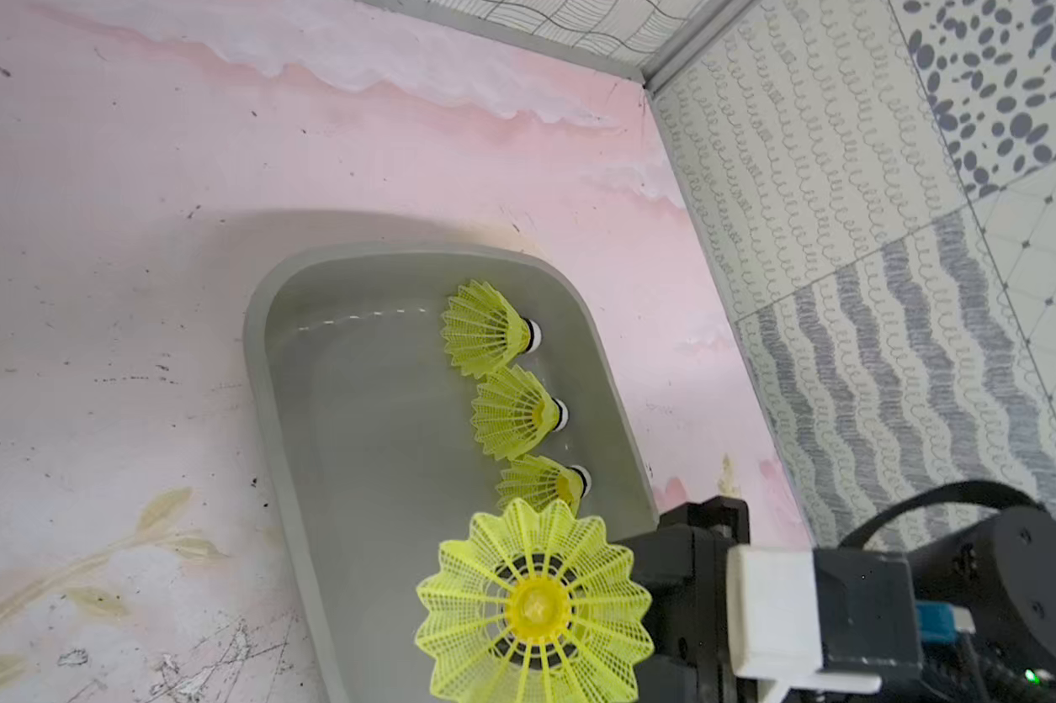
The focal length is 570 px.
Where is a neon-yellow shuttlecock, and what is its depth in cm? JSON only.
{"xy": [531, 633], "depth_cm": 16.4}
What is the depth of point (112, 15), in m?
0.336
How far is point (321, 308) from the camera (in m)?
0.353
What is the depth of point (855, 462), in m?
0.733
